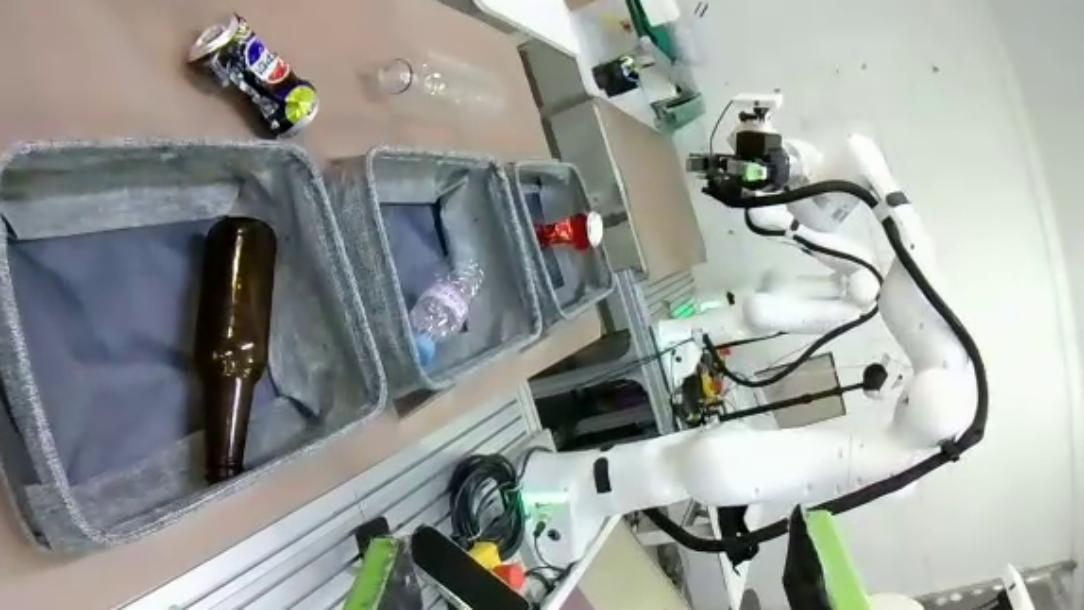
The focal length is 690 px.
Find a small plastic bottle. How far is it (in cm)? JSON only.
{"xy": [439, 312], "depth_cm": 70.3}
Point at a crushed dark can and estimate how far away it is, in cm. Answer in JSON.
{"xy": [229, 51], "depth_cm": 52.4}
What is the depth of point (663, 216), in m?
2.399
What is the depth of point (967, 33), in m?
2.815
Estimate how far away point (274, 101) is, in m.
0.566
